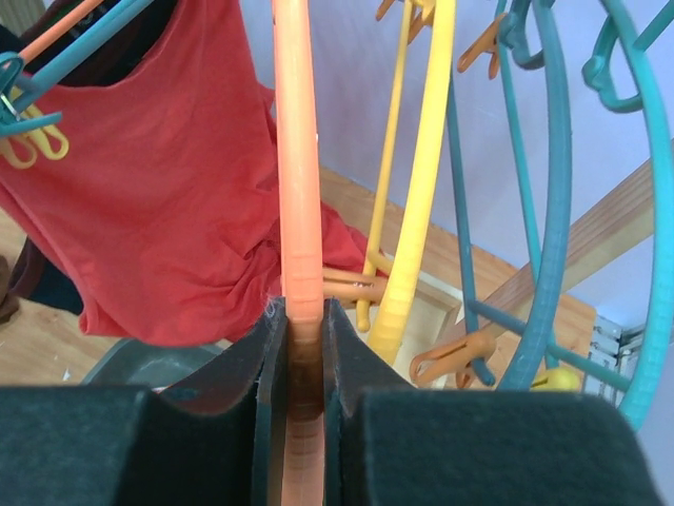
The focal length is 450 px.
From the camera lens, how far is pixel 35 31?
30.2 cm

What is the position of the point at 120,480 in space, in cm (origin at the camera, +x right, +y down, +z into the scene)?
(-1.6, 1.6, 3.2)

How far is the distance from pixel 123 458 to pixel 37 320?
25.90 inches

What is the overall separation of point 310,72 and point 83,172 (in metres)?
0.33

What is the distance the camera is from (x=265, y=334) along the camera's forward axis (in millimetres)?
110

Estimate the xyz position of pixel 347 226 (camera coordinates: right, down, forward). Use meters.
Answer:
(0.014, -0.039, 0.667)

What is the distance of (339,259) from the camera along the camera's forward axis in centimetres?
62.9

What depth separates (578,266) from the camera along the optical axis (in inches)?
12.34

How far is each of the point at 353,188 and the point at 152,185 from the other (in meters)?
0.37

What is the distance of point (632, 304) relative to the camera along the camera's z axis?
70.8 cm

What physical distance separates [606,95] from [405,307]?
15.5 centimetres

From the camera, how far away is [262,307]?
59.5 cm

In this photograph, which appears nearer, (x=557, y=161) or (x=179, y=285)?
(x=557, y=161)

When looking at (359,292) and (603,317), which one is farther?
(603,317)

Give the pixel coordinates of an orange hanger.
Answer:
[297,159]

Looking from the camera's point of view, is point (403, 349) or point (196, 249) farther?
point (403, 349)

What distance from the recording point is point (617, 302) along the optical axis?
2.364ft

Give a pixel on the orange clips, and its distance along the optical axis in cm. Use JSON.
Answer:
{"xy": [354, 288], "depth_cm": 23.1}

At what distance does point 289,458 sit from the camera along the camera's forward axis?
0.385ft
